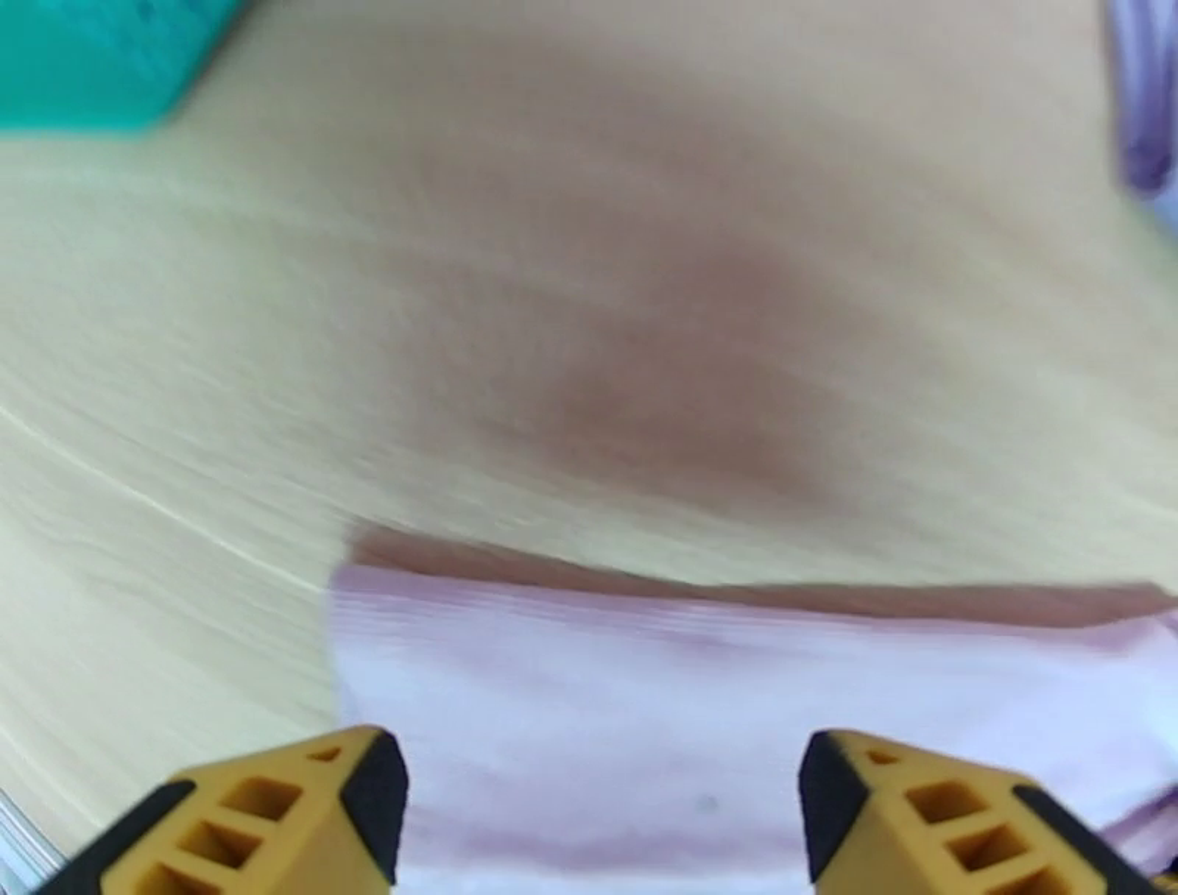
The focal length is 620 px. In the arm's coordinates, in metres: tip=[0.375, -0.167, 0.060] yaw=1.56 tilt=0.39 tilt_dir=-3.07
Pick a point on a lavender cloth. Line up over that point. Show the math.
Lavender cloth: pixel (598, 744)
Going straight down, the gripper lands at: (611, 646)
Error right in the picture ≈ -0.004 m
Error up in the picture ≈ -0.028 m
Picture right, in the arm's axes = (cos(yaw), sin(yaw)) = (cos(1.56), sin(1.56)) = (0.011, 1.000)
Picture up, in the arm's axes = (-sin(yaw), cos(yaw)) = (-1.000, 0.011)
Move = error right × picture right + error up × picture up = -0.004 × (0.011, 1.000) + (-0.028) × (-1.000, 0.011) = (0.028, -0.004) m
Goal = tip + move = (0.375, -0.167) + (0.028, -0.004) = (0.403, -0.171) m
Distance to move = √(0.028² + (-0.004)²) = 0.028 m
Lined up before the move (within 0.02 m)? 0.028 ≥ 0.02, so no
